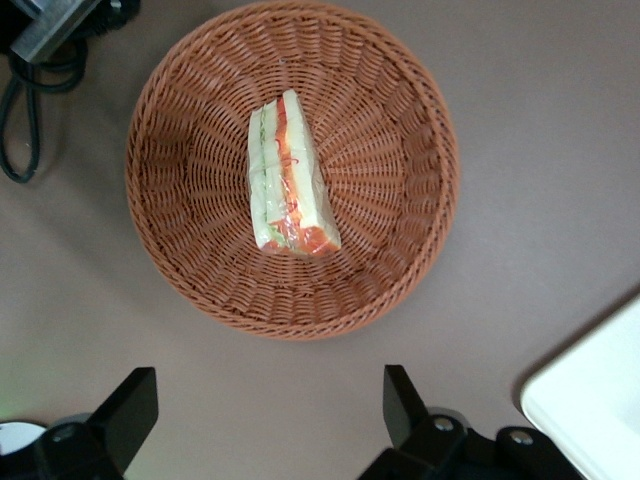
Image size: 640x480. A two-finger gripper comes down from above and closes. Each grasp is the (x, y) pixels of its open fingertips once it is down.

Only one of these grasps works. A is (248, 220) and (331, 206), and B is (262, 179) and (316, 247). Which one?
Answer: A

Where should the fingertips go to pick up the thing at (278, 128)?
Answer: [[237, 216], [337, 187]]

